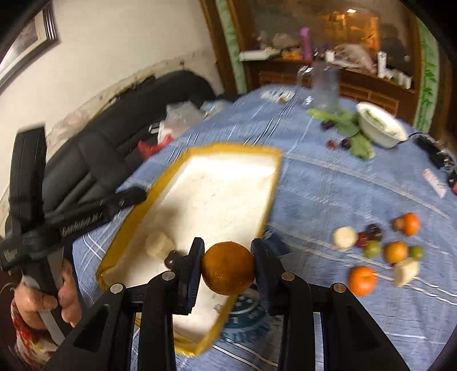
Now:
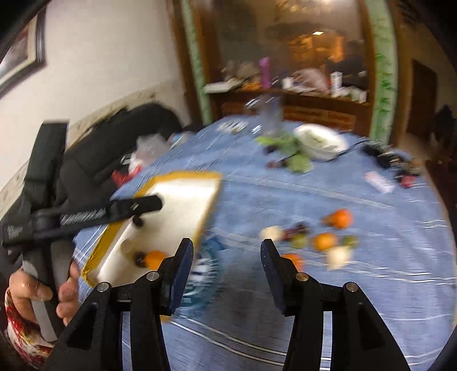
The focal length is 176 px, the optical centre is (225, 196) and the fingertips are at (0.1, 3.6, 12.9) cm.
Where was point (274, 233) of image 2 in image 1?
[347, 237]
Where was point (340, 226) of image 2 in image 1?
[409, 233]
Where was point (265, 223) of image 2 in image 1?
[332, 221]
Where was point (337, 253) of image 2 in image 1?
[405, 266]
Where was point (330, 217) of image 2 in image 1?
[400, 221]
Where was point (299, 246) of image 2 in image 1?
[371, 255]
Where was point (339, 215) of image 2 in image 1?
[409, 219]
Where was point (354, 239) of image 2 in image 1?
[419, 250]
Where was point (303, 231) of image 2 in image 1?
[378, 236]
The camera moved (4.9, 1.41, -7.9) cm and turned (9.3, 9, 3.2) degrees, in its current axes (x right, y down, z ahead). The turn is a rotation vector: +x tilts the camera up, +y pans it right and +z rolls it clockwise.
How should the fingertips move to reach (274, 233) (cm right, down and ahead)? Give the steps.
In image 1: (347, 237)
Lens distortion: too large to triangulate
Depth ~ 26.4 cm
Right of the camera ~ 7.6 cm
Down from the camera ~ 5.8 cm
From the fingertips = (right, down, depth) - fingertips = (7.6, 5.8, 26.4) - (0.1, 3.6, 12.9) = (7.5, 2.2, 13.5) cm
Between the fingers? no
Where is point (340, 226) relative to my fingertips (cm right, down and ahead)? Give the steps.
In image 1: (409, 233)
Lens distortion: too large to triangulate
Depth ~ 25.4 cm
Right of the camera ~ 19.8 cm
Down from the camera ~ 5.2 cm
From the fingertips = (right, down, depth) - fingertips = (19.8, 5.2, 25.4) - (0.1, 3.6, 12.9) = (19.7, 1.6, 12.5) cm
Between the fingers? no
